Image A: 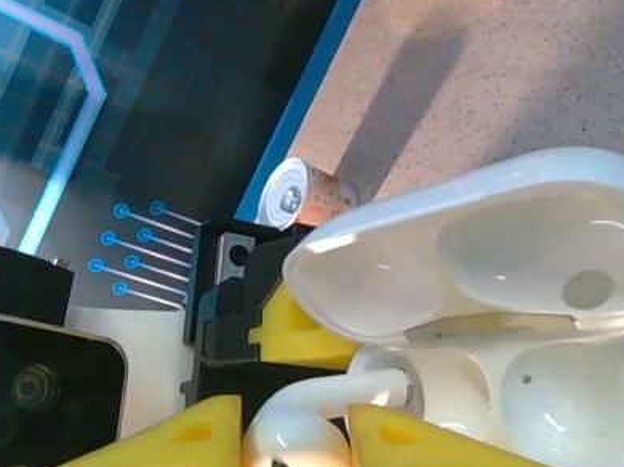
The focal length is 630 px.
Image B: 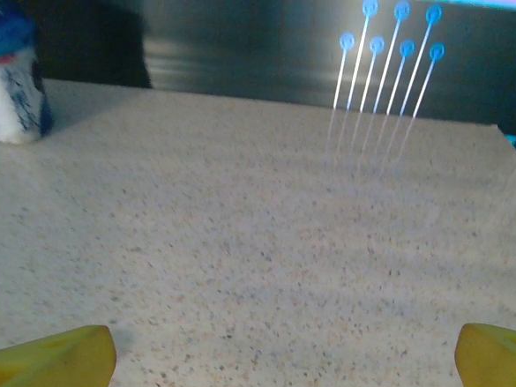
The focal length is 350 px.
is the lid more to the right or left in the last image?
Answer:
left
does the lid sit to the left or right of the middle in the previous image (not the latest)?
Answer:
right
